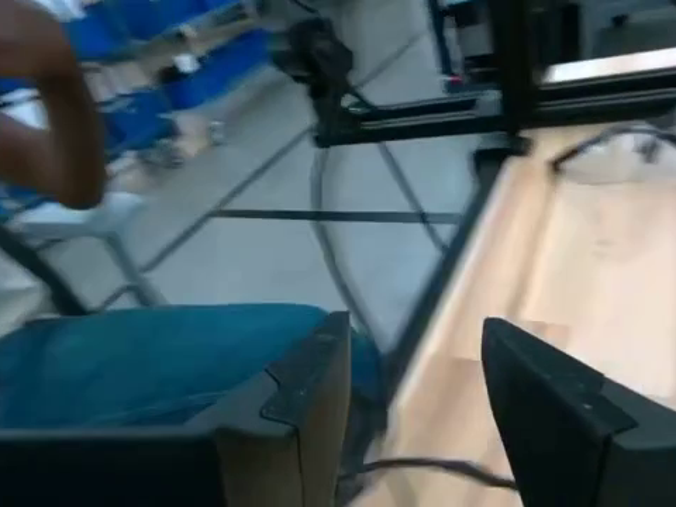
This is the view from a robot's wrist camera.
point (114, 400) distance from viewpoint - 25.5 in
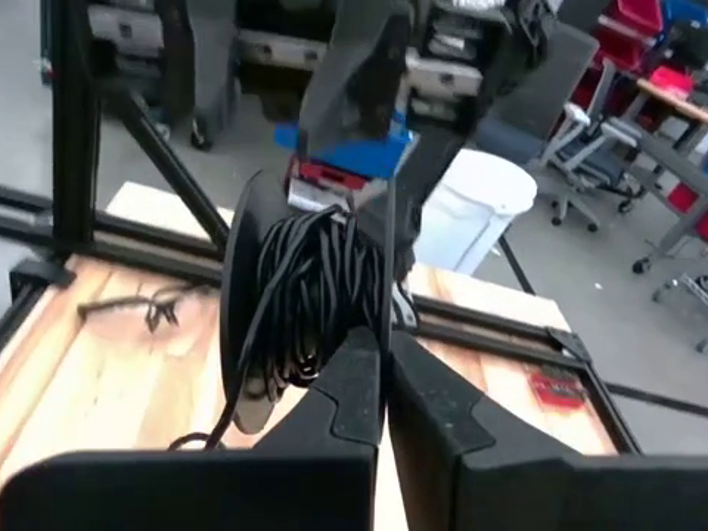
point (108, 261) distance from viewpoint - 22.1 in
